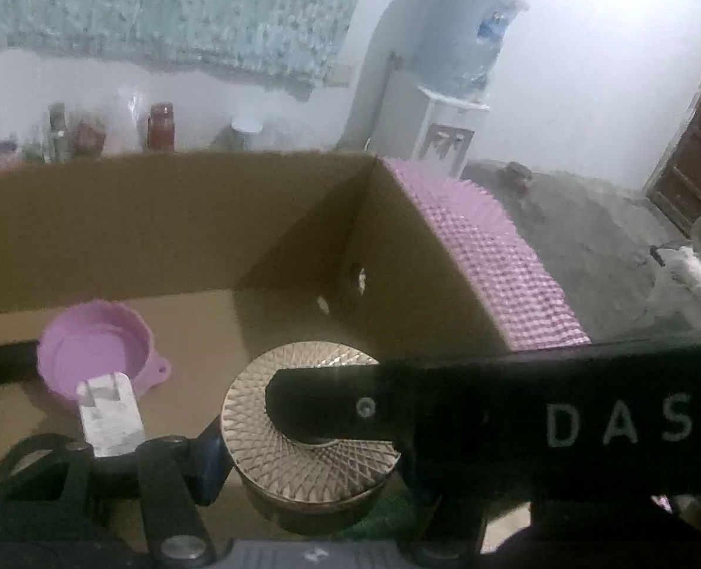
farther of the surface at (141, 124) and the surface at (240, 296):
The surface at (141, 124).
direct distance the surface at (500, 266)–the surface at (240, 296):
0.25 m.
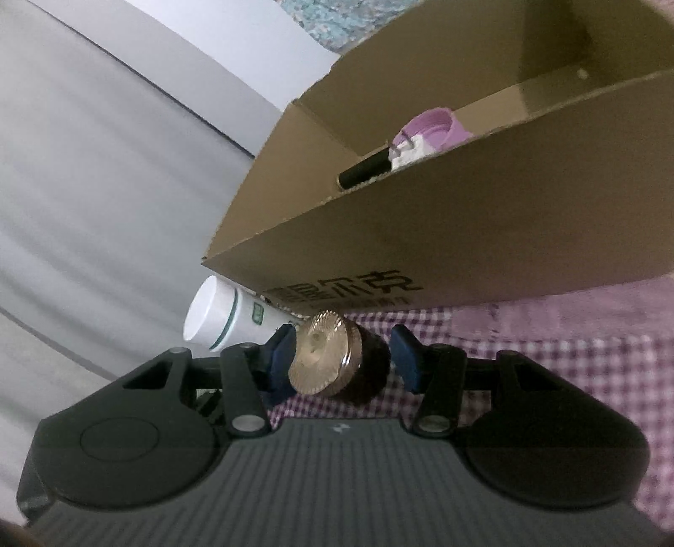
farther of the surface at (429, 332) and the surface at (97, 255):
The surface at (97, 255).
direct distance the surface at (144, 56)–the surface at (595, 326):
1.32 m.
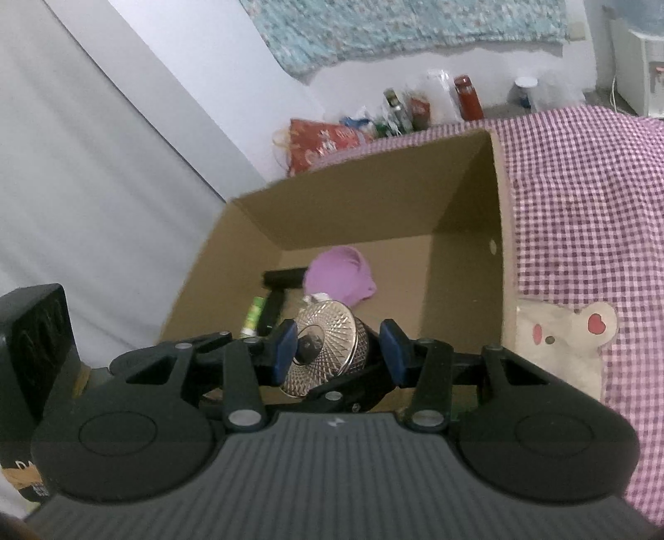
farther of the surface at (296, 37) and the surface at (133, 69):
The surface at (296, 37).
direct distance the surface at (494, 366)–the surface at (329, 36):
1.40 m.
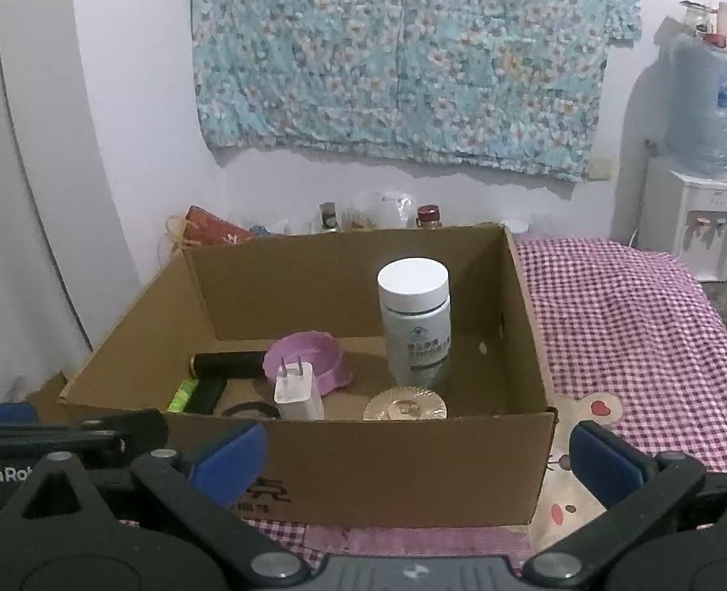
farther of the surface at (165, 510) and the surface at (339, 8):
The surface at (339, 8).
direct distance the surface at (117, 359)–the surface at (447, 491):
0.25 m.
